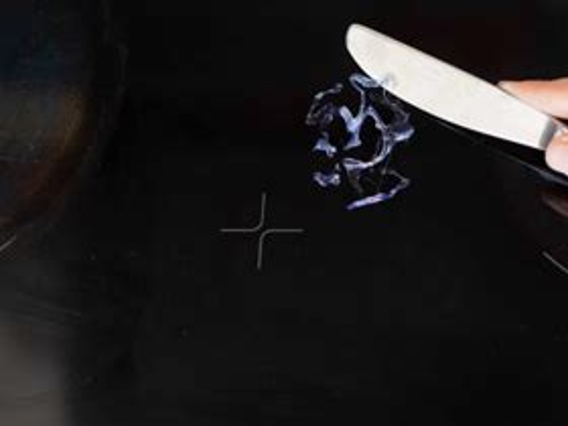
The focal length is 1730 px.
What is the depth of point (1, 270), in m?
0.652
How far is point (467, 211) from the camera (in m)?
0.659
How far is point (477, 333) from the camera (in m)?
0.633
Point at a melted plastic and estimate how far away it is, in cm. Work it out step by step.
Pixel: (360, 140)
Endpoints: (349, 78), (370, 203)
Span in the image = √((370 - 349)² + (203 - 78)²) = 127 px
Actual span ≈ 5.0 cm
Distance from the camera = focal length · actual span / span in the image = 1730 · 5.0 / 127 = 68.1 cm
